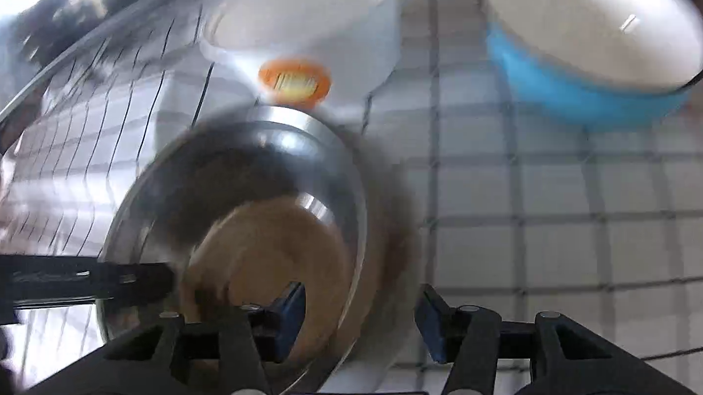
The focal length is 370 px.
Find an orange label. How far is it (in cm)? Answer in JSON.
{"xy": [296, 82], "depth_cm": 22.3}
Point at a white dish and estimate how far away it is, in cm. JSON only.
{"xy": [336, 45], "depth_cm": 20.2}
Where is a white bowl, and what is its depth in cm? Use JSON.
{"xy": [313, 20], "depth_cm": 28.0}
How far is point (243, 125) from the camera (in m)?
0.169
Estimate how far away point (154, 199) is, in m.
0.176
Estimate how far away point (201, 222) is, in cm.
18.1
